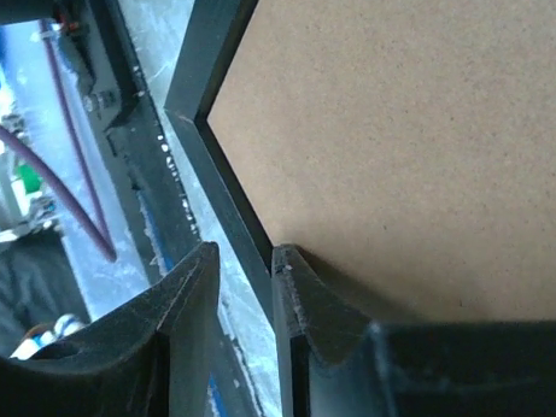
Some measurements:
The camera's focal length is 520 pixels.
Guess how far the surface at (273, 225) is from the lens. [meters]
0.156 meters

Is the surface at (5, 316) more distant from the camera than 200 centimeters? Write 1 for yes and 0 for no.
0

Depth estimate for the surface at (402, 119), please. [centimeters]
9.7 centimeters

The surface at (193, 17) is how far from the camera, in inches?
5.8 inches

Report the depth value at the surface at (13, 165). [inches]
32.8 inches

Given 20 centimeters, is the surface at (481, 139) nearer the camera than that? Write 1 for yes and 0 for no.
1

